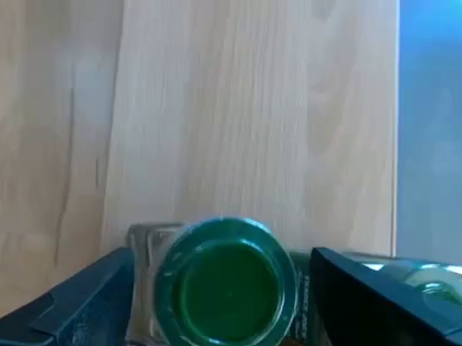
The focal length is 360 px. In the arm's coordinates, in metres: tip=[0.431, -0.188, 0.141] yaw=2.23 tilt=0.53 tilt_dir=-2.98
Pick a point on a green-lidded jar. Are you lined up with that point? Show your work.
Green-lidded jar: at (226, 280)
Spot straight below the gripper: (224, 260)
Offset right in the image ≈ -0.001 m
Offset up in the image ≈ -0.005 m
Image right, in the arm's axes = (cos(yaw), sin(yaw)) = (cos(2.23), sin(2.23)) = (-0.612, 0.790)
Image up, in the arm's axes = (-sin(yaw), cos(yaw)) = (-0.790, -0.612)
Move = offset right · image right + offset up · image up = -0.001 · (-0.612, 0.790) + (-0.005) · (-0.790, -0.612) = (0.005, 0.002) m
Target = tip + move = (0.431, -0.188) + (0.005, 0.002) = (0.436, -0.186) m
Length of the move = √(0.005² + 0.002²) = 0.005 m
Lined up (within 0.02 m)? 0.005 < 0.02, so yes
